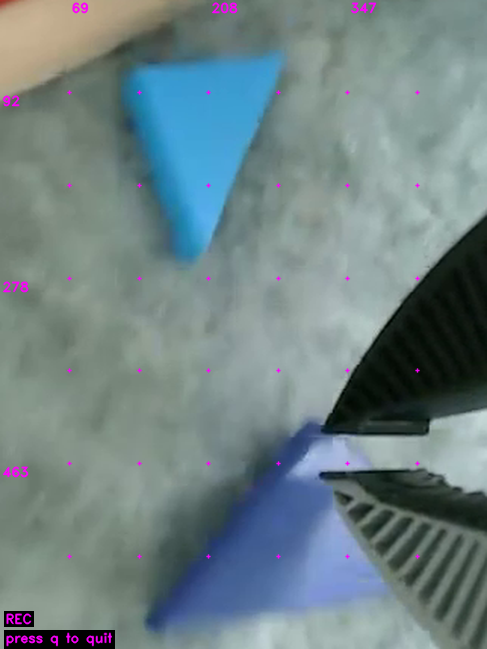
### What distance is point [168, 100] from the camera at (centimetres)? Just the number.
13.8

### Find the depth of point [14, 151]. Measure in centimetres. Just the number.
13.3

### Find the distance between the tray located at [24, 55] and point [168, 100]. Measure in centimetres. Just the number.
2.7

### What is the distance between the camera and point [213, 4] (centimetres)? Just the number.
15.8

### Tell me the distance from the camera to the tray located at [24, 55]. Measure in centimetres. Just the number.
12.5

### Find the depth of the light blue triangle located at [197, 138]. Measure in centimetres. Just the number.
13.9

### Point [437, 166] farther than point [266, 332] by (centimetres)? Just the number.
4.3

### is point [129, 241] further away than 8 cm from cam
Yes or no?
yes

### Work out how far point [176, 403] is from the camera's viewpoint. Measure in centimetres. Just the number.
13.5

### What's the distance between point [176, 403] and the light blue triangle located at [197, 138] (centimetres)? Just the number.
5.2

